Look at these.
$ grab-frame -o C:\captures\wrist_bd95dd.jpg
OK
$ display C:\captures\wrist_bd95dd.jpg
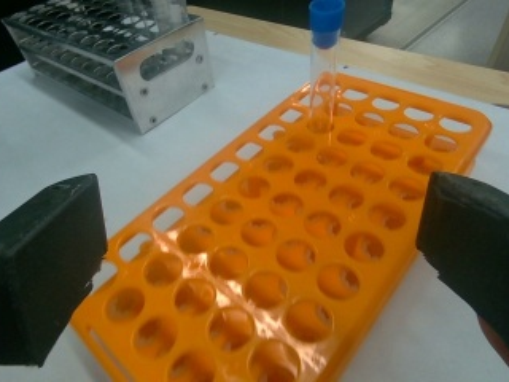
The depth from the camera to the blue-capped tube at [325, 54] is 7.1 in.
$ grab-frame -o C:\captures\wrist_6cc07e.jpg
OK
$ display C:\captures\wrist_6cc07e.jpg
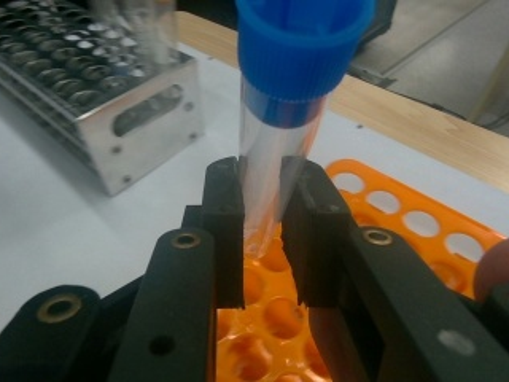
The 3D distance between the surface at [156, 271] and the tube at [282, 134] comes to 1.3 in.
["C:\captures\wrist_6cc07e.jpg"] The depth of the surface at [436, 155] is 12.9 in.
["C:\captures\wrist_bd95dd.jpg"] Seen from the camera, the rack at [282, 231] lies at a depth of 6.8 in.
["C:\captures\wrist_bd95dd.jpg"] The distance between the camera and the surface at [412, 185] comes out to 7.3 in.
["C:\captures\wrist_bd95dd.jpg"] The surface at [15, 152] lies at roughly 12.8 in from the camera.
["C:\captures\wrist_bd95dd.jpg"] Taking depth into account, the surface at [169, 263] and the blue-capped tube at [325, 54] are 5.2 in apart.
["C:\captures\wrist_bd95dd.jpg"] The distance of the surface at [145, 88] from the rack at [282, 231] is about 8.1 in.
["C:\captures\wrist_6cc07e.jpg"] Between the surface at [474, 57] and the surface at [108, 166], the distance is 83.3 in.
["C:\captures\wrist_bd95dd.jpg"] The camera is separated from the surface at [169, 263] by 6.6 in.
